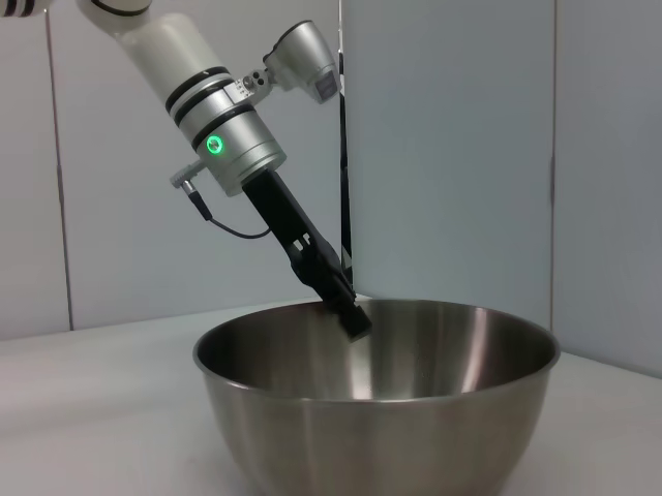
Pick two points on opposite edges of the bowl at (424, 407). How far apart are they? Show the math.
Real size ≈ 17.5 cm
Edges: (210, 398), (543, 398)
Size in pixels = 543 - 210 = 333 px
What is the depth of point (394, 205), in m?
0.904
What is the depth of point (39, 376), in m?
0.634
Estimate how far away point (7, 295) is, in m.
0.782
